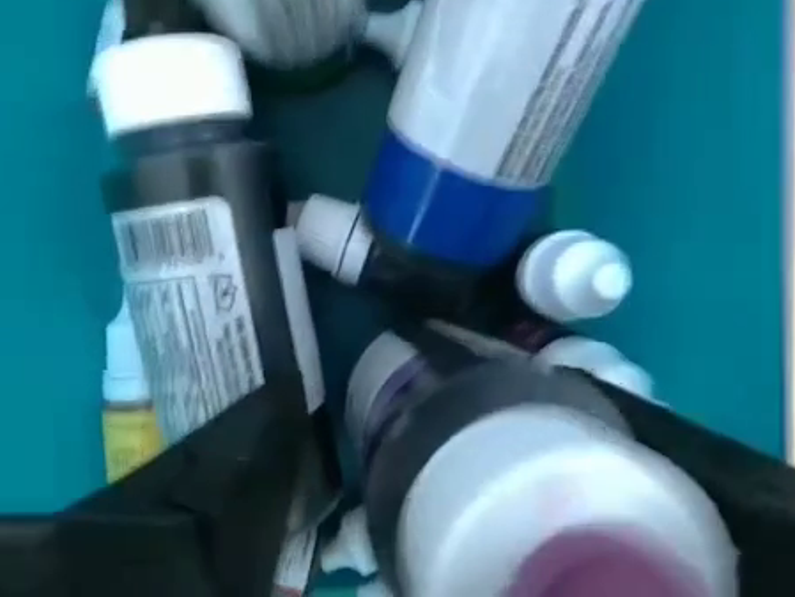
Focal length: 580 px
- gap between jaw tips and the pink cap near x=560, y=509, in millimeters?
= 59
